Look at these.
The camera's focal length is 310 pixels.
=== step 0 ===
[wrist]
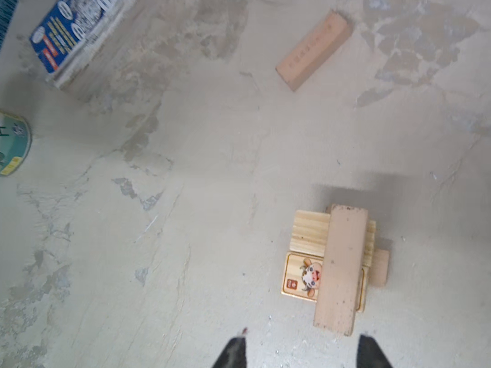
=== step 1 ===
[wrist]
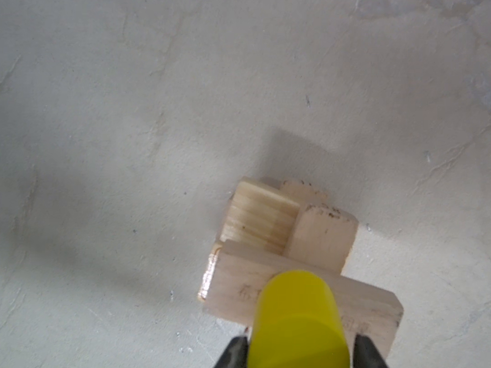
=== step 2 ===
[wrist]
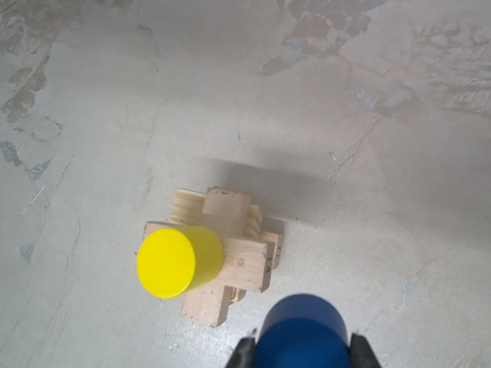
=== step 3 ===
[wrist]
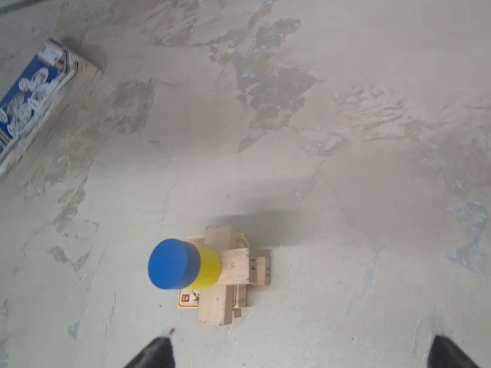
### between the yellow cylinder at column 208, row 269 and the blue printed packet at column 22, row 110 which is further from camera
blue printed packet

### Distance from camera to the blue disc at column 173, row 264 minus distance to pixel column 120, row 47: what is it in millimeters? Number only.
-303

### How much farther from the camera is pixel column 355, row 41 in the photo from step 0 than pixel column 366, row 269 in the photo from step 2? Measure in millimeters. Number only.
68

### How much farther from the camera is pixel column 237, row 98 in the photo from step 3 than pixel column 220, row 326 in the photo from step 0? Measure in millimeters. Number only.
97

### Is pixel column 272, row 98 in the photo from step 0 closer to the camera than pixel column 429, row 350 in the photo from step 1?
No

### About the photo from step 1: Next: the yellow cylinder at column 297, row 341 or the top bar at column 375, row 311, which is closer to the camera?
yellow cylinder

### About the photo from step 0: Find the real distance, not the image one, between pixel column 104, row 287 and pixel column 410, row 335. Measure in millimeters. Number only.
305

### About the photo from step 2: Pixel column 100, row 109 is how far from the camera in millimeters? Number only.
311

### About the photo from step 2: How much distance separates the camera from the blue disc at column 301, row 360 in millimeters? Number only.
89

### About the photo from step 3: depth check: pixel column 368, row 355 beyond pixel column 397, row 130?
No

